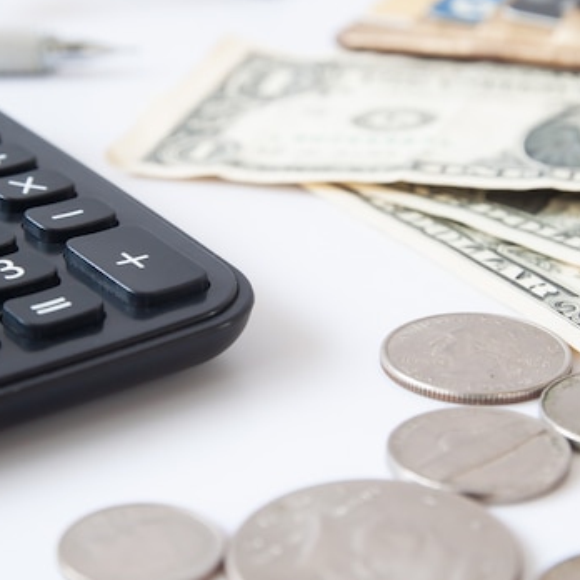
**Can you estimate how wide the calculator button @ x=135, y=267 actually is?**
About 0.010 m

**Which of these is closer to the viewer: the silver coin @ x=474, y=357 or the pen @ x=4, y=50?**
The silver coin

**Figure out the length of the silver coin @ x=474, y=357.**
About 0.027 m

